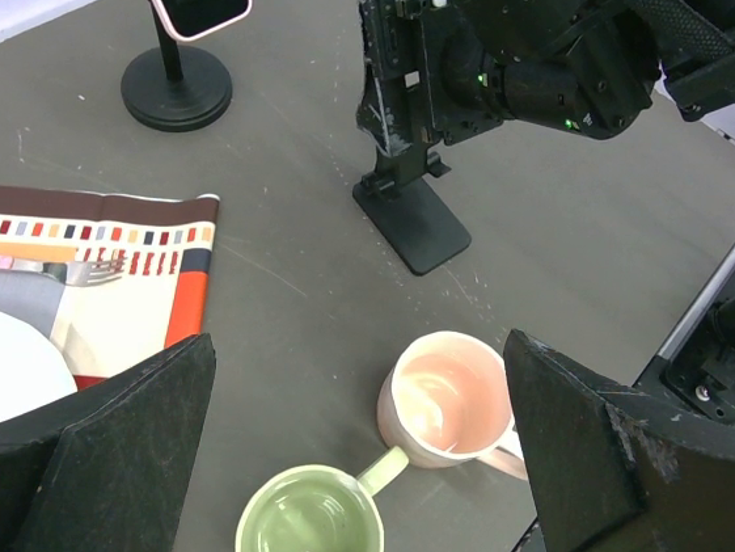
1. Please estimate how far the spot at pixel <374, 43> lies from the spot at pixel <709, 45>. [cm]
The distance is about 17.3 centimetres.
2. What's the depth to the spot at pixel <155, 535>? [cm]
10.6 centimetres from the camera.
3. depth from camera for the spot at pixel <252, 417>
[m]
The camera is 0.406 metres from the spot at pixel <252, 417>.
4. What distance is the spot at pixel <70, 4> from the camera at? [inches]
22.7 inches or so.
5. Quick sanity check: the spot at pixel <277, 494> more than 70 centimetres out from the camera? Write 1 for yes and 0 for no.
0
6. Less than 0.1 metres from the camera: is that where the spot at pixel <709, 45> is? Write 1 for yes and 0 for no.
0
